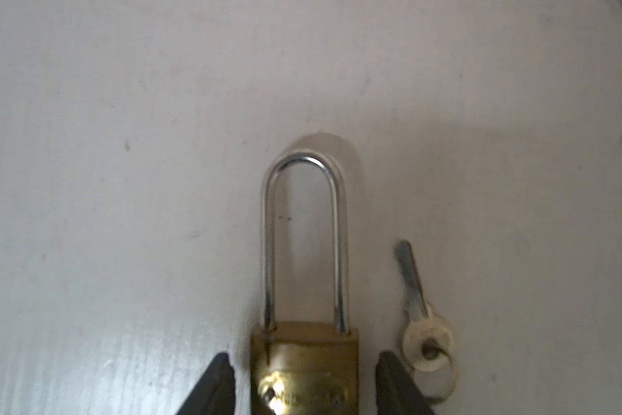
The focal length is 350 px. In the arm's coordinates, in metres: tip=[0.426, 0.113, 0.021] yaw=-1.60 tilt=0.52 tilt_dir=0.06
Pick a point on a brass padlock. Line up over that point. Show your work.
Brass padlock: at (304, 388)
Spot straight below the gripper: (302, 372)
Gap right in the image: about 0.000 m
Gap up in the image: about -0.003 m
Image right, in the arm's axes = (cos(yaw), sin(yaw)) = (cos(-1.60), sin(-1.60)) = (-0.029, -1.000)
Image up, in the arm's axes = (-sin(yaw), cos(yaw)) = (1.000, -0.029)
Move = gap right * image right + gap up * image up = 0.000 * (-0.029, -1.000) + (-0.003) * (1.000, -0.029) = (-0.003, 0.000) m
Goal = tip + move = (0.426, 0.113) + (-0.003, 0.000) = (0.423, 0.113) m
Distance to move = sqrt((-0.003)^2 + 0.000^2) = 0.003 m
Lined up before moving (within 0.02 m)? 0.003 < 0.02, so yes
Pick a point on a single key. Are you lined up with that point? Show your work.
Single key: at (419, 312)
Spot straight below the gripper: (302, 372)
Gap right in the image: about 0.034 m
Gap up in the image: about 0.013 m
Image right, in the arm's axes = (cos(yaw), sin(yaw)) = (cos(-1.60), sin(-1.60)) = (-0.029, -1.000)
Image up, in the arm's axes = (-sin(yaw), cos(yaw)) = (1.000, -0.029)
Move = gap right * image right + gap up * image up = 0.034 * (-0.029, -1.000) + 0.013 * (1.000, -0.029) = (0.012, -0.034) m
Goal = tip + move = (0.426, 0.113) + (0.012, -0.034) = (0.438, 0.079) m
Distance to move = sqrt(0.012^2 + (-0.034)^2) = 0.036 m
Lined up (within 0.02 m)? 0.036 >= 0.02, so no
